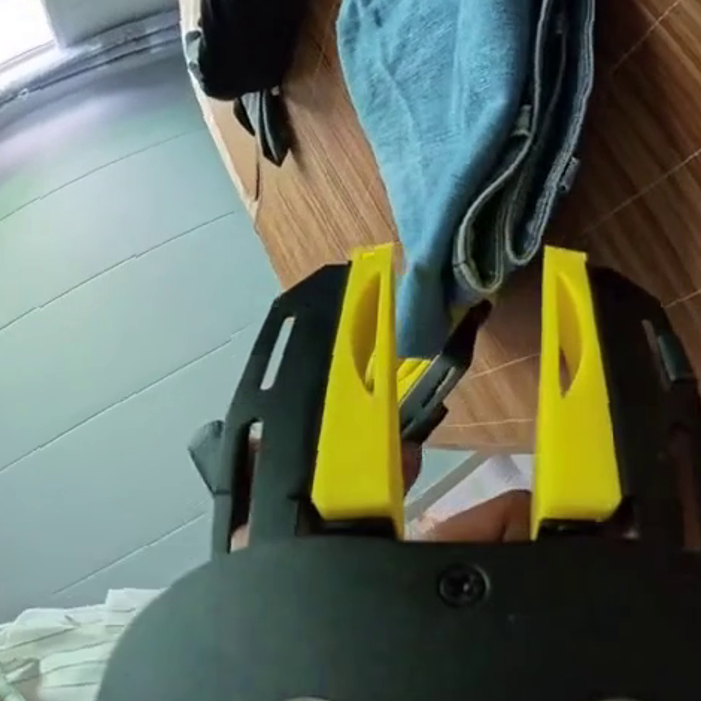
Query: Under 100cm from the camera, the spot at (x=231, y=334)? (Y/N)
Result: N
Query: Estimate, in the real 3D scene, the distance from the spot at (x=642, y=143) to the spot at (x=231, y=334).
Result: 205cm
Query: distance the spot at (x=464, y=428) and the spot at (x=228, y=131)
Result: 113cm
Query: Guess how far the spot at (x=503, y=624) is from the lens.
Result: 5cm
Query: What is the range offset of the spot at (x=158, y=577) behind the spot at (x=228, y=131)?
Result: 63cm
